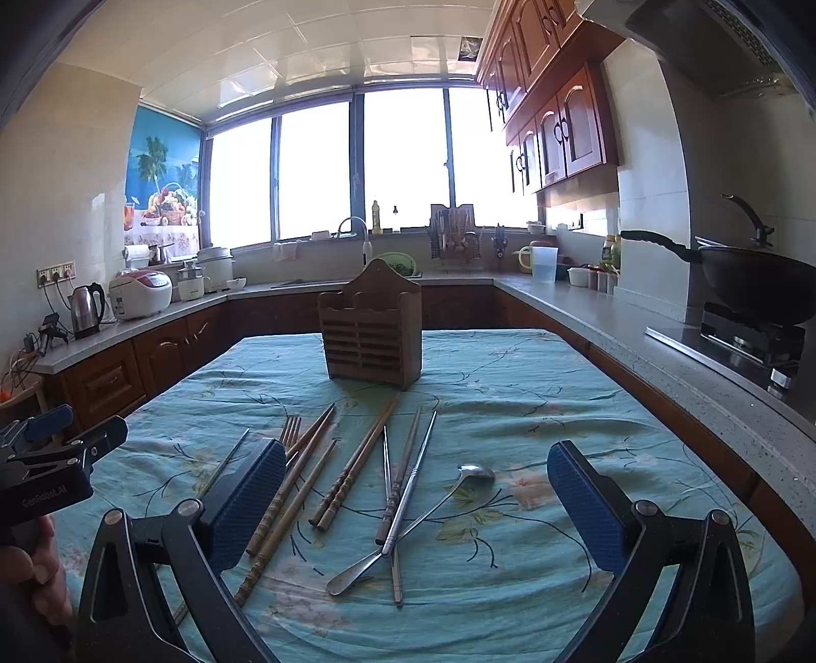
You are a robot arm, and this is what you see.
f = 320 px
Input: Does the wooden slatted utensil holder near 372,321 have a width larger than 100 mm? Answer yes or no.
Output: Yes.
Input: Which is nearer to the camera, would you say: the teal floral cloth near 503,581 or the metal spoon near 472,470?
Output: The teal floral cloth is nearer.
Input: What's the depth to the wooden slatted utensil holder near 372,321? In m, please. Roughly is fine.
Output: The camera is 0.44 m from the wooden slatted utensil holder near 372,321.
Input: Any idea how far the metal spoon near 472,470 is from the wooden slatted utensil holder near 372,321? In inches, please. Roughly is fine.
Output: Just about 10 in.
